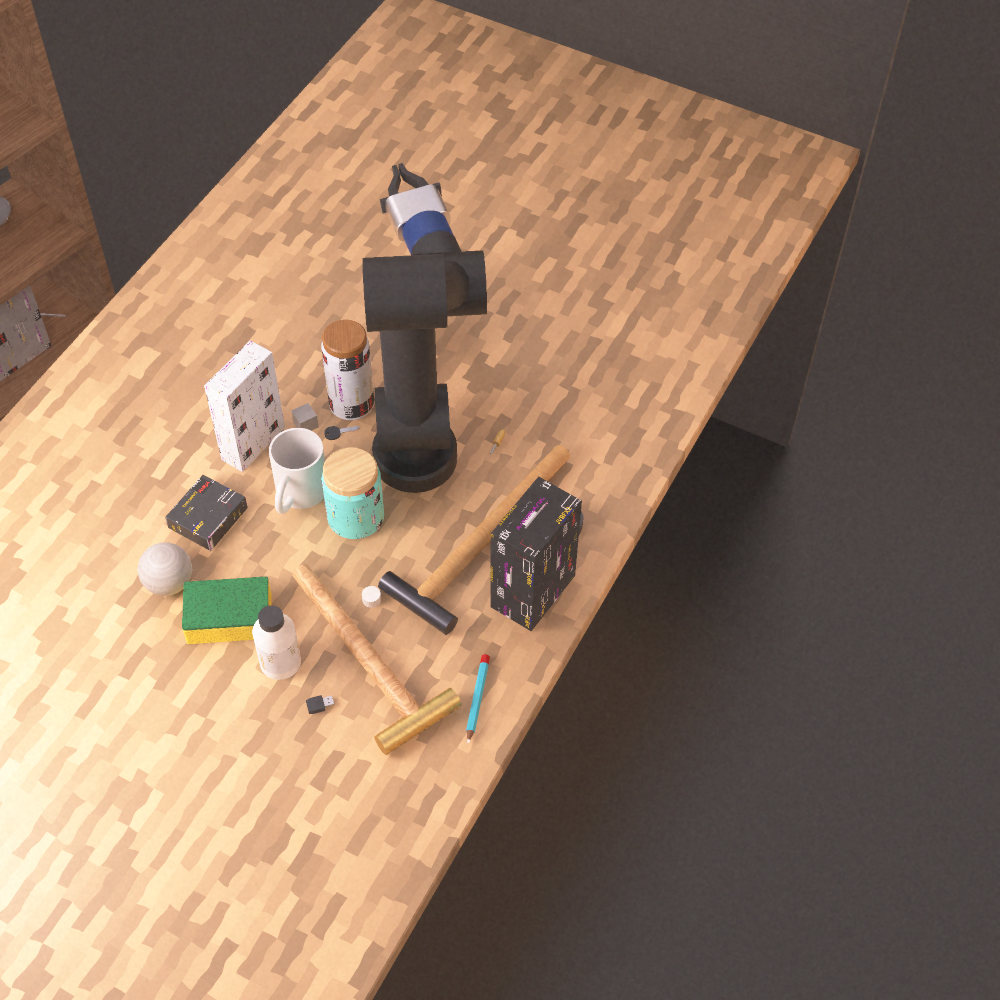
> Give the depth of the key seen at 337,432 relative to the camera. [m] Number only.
2.14
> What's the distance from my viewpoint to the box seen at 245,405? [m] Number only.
2.02
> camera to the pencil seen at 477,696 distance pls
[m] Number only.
1.90
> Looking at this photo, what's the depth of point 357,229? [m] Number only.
2.36
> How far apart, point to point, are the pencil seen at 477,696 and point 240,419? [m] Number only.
0.48
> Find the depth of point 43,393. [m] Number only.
2.18
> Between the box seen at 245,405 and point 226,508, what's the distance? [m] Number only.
0.14
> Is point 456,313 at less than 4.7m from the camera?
Yep
